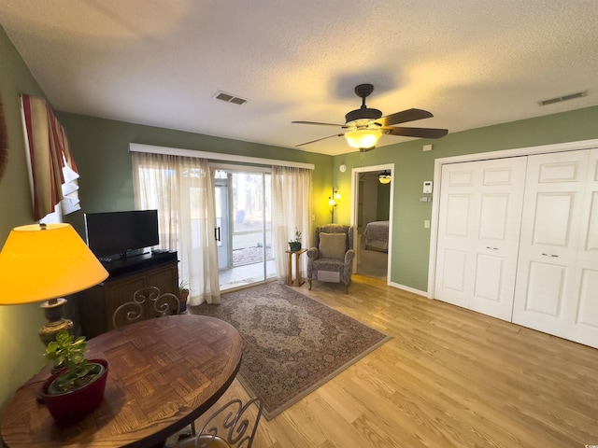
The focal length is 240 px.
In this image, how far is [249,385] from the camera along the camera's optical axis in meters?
2.03

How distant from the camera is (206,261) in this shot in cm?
355

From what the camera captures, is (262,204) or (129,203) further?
(262,204)

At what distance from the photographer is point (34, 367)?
4.57 ft

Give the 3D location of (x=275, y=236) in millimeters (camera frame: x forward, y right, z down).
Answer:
(4363, -436, 231)

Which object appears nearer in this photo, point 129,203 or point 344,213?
point 129,203

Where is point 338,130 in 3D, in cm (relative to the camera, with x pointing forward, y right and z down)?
(328, 55, -129)

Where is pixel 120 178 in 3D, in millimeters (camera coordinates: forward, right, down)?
(2908, -2182, -553)

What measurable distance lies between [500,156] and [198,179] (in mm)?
4011

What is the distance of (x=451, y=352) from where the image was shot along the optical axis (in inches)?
96.6

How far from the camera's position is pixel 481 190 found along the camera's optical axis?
10.5ft

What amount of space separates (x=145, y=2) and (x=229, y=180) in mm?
3367

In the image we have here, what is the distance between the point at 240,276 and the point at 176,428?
12.4ft

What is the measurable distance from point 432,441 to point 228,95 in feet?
10.1

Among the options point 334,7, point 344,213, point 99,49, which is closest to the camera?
point 334,7

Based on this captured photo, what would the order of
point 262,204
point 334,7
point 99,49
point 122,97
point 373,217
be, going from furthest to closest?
point 373,217 > point 262,204 > point 122,97 > point 99,49 > point 334,7

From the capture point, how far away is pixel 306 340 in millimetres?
2658

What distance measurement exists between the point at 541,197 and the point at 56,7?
14.4ft

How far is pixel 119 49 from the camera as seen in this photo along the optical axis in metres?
1.52

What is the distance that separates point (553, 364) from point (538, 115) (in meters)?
2.62

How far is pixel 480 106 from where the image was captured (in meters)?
2.46

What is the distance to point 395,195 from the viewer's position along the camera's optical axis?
410cm

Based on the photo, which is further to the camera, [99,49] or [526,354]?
[526,354]
